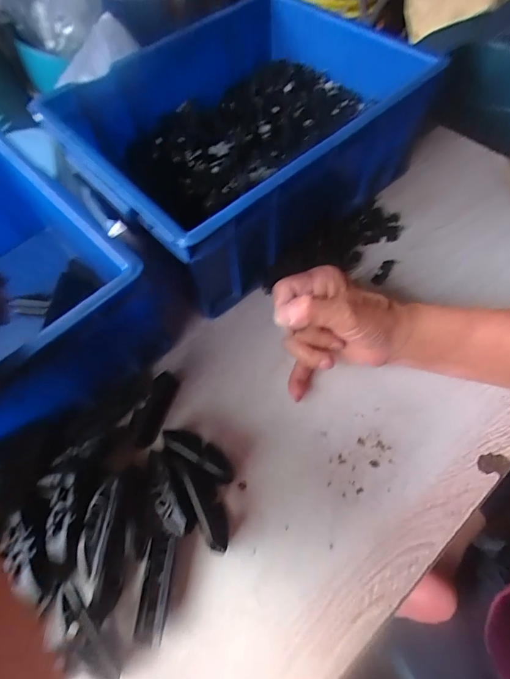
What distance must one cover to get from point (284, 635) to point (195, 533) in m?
0.09

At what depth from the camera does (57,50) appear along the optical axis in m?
1.24

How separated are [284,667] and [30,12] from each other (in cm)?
167.9

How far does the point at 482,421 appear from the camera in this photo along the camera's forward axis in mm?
333

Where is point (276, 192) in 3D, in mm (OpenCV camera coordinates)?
(17, -121, 310)

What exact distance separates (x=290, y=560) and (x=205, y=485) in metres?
0.09

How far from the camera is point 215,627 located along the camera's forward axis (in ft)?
0.90

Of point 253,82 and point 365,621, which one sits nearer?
point 365,621

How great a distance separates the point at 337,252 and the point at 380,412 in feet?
0.61

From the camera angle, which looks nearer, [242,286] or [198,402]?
[198,402]

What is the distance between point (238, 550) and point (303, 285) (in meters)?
0.22

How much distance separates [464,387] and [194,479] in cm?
25.7

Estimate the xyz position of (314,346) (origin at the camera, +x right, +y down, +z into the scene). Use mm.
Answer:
(52, 6, 335)

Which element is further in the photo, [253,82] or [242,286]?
[253,82]

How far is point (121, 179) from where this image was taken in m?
0.31

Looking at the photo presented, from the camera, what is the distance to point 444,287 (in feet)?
1.33

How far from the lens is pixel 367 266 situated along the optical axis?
1.370 ft

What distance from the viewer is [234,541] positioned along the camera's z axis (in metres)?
0.30

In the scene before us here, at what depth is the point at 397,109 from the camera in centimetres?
35.9

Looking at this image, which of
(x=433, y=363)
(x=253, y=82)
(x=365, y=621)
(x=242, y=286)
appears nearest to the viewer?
(x=365, y=621)

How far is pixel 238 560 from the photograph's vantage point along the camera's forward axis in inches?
11.53

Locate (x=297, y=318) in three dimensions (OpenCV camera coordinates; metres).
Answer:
(0.033, -0.016, 0.294)

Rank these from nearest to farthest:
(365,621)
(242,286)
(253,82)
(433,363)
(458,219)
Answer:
(365,621) < (433,363) < (242,286) < (458,219) < (253,82)
